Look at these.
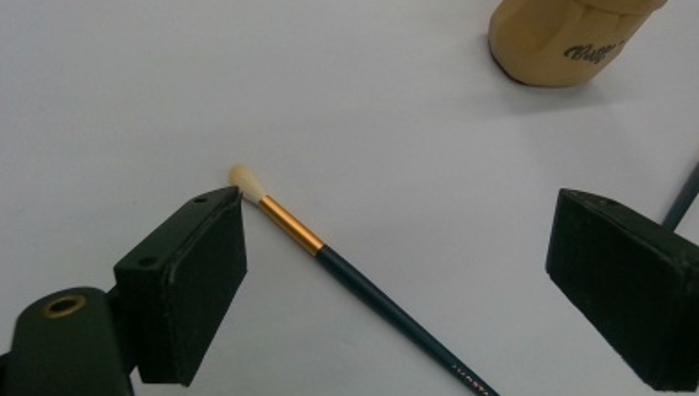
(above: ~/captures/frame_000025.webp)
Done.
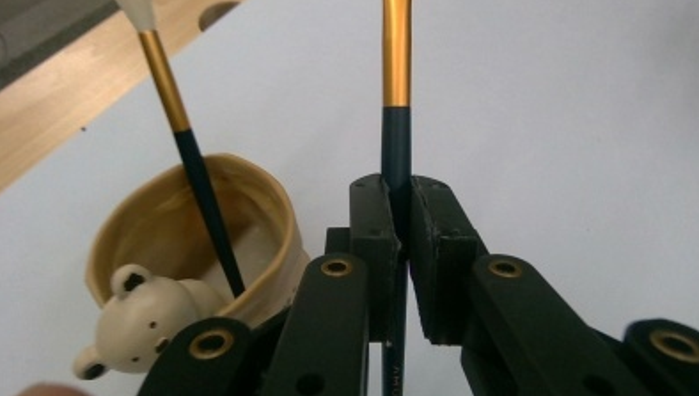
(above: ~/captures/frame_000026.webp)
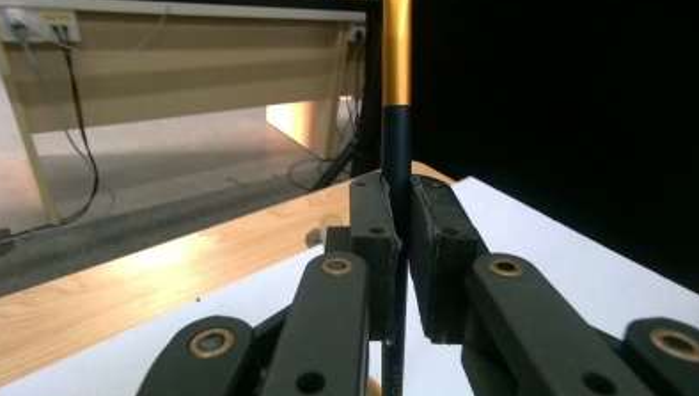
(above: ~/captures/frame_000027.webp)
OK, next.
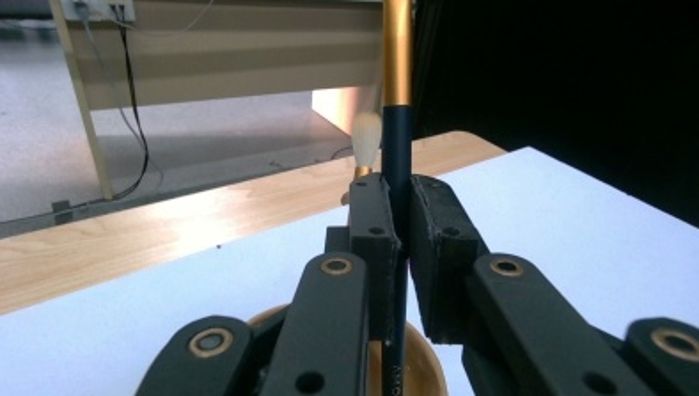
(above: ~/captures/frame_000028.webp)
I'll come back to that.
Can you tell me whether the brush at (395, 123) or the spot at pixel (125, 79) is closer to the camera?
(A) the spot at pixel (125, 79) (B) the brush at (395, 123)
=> (B) the brush at (395, 123)
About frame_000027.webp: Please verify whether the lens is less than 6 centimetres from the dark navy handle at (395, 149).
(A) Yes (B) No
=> (B) No
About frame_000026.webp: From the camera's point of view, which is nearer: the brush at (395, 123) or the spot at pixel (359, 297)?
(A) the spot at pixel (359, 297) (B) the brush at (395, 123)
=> (A) the spot at pixel (359, 297)
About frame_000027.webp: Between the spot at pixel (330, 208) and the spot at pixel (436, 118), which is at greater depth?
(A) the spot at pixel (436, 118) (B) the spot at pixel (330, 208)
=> (A) the spot at pixel (436, 118)
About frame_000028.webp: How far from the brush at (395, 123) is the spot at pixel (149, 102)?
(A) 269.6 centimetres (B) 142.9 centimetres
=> (B) 142.9 centimetres
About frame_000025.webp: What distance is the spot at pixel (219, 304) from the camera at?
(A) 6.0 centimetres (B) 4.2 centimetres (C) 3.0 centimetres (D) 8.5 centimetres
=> (D) 8.5 centimetres
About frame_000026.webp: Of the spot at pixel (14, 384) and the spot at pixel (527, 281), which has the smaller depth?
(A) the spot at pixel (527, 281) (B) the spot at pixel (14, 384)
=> (A) the spot at pixel (527, 281)
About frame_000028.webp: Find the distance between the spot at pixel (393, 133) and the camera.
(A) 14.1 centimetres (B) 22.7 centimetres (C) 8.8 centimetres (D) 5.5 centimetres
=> (C) 8.8 centimetres
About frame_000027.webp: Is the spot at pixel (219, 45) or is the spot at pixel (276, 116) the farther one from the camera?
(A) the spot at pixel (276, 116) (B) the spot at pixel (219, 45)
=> (A) the spot at pixel (276, 116)
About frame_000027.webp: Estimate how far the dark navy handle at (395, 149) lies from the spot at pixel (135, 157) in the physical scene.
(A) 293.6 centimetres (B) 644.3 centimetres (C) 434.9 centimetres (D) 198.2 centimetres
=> (D) 198.2 centimetres
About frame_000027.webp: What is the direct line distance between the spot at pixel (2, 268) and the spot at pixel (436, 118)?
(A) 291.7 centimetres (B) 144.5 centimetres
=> (B) 144.5 centimetres
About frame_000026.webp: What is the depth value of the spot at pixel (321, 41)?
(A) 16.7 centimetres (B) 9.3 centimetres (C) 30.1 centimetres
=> (C) 30.1 centimetres
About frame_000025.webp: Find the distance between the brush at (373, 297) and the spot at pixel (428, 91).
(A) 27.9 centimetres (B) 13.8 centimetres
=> (B) 13.8 centimetres
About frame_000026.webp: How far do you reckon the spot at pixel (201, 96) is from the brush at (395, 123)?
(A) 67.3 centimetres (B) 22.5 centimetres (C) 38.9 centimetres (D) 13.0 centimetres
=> (B) 22.5 centimetres
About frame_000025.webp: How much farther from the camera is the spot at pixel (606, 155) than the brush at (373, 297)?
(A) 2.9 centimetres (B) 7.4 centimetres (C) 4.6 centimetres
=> (B) 7.4 centimetres
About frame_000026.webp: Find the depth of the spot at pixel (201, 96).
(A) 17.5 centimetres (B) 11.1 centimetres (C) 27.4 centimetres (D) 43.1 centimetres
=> (C) 27.4 centimetres
